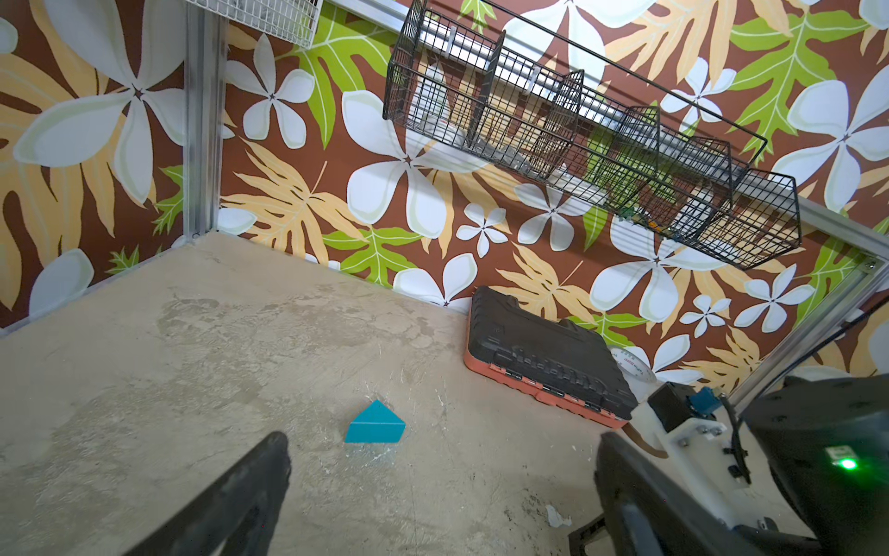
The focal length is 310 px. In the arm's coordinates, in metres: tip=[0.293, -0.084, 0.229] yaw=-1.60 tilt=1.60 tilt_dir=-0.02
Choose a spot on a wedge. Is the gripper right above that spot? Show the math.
Wedge: pixel (375, 423)
Spot straight below the gripper: below the picture
Gap right in the picture ≈ 0.002 m
Gap up in the picture ≈ 0.166 m
Picture right, in the arm's axes = (cos(yaw), sin(yaw)) = (cos(-1.60), sin(-1.60)) = (-0.029, -1.000)
Picture up, in the arm's axes = (-sin(yaw), cos(yaw)) = (1.000, -0.029)
Move = gap right · picture right + gap up · picture up = 0.002 · (-0.029, -1.000) + 0.166 · (1.000, -0.029) = (0.166, -0.007) m
Target = tip + move = (0.293, -0.084) + (0.166, -0.007) = (0.459, -0.091) m
Length of the move = √(0.166² + (-0.007)²) = 0.166 m
Lined up (within 0.02 m)? 0.166 ≥ 0.02, so no
